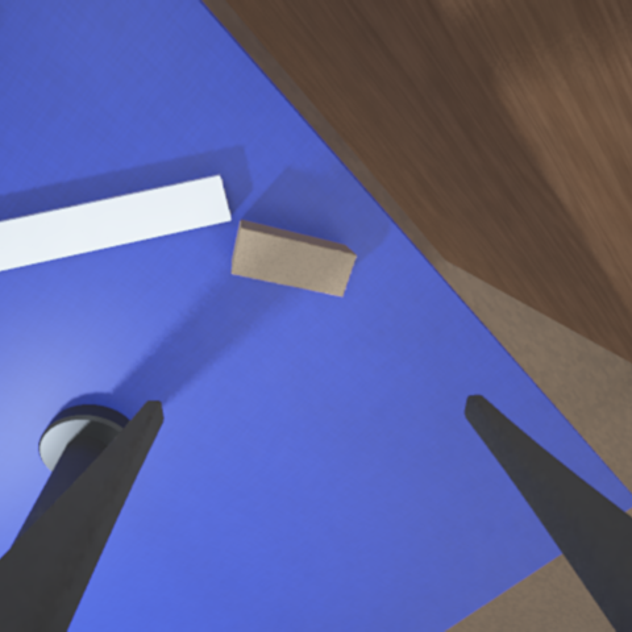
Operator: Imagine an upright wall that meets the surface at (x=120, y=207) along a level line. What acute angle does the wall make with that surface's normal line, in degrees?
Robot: Approximately 0°.
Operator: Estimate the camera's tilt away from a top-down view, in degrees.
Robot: Approximately 27°.
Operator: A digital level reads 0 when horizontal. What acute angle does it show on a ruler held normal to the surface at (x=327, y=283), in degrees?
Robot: Approximately 90°.
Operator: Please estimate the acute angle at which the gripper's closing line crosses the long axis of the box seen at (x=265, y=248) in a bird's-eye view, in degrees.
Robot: Approximately 15°.
